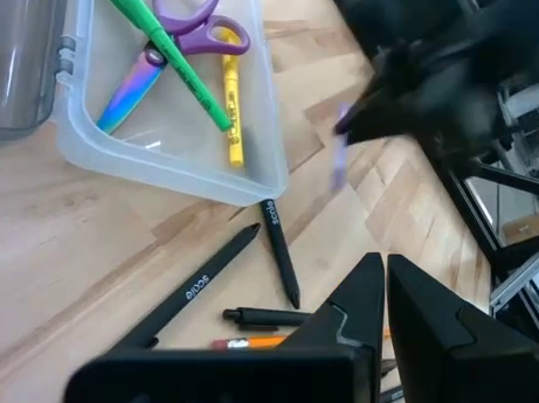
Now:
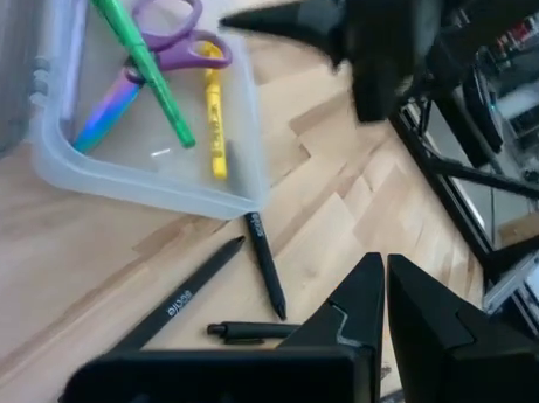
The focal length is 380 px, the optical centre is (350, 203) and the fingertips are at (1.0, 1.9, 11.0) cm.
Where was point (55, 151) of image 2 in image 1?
[80, 130]
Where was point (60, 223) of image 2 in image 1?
[81, 204]
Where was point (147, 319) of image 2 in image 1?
[164, 302]
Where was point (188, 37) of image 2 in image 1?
[207, 23]
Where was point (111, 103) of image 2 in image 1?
[131, 86]
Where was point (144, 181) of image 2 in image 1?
[163, 164]
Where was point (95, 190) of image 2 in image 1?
[115, 172]
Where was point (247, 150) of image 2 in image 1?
[264, 137]
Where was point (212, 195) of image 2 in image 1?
[229, 180]
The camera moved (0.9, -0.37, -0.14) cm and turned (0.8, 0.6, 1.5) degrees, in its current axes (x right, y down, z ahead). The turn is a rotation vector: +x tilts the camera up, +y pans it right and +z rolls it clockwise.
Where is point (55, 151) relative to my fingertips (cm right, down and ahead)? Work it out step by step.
In image 1: (80, 130)
Lens distortion: small
Corrected for the turn = (80, 130) rotated by (-0.8, -0.6, -1.5) degrees = (73, 142)
Disparity in x = 73 - 55 = 18 px
Pixels from centre = 73 - 350 = -277 px
Depth = (focal length * move right - pixels from centre * move ahead) / disparity = (380 * 0.9 - (-277) * (-0.14)) / 18 = (342 - 38.78) / 18 = 303.22 / 18 = 16.8 cm
Right of the camera ≈ -13.2 cm
Down from the camera ≈ -2.4 cm
From the fingertips = (right, down, depth) - fingertips = (-13.2, -2.4, 16.8) - (1.0, 1.9, 11.0) = (-14.2, -4.3, 5.8) cm
Between the fingers? no
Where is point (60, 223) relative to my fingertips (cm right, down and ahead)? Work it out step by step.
In image 1: (81, 204)
Lens distortion: small, but there's too little parallax to triangulate reliably
Depth by eye ≈ 18.6 cm
Right of the camera ≈ -14.4 cm
Down from the camera ≈ 1.0 cm
From the fingertips = (right, down, depth) - fingertips = (-14.4, 1.0, 18.6) - (1.0, 1.9, 11.0) = (-15.4, -0.9, 7.6) cm
Between the fingers? no
